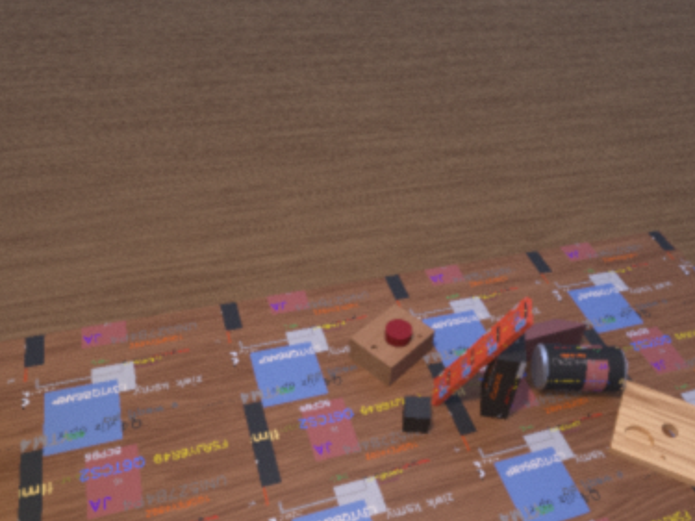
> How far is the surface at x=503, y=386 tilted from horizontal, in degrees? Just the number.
90
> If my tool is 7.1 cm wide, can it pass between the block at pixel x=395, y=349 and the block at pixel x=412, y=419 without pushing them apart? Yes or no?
No.
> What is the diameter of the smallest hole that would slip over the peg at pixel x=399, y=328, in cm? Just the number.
3.9
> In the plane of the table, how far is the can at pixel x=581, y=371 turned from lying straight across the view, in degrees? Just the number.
1
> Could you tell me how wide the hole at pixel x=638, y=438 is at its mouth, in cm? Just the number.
4.1
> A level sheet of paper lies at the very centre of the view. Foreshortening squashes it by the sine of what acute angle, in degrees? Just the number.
41
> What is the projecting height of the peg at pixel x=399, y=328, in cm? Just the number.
1.8
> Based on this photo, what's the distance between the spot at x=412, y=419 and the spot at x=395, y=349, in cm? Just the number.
11.1
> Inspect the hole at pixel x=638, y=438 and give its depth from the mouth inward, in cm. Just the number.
1.0
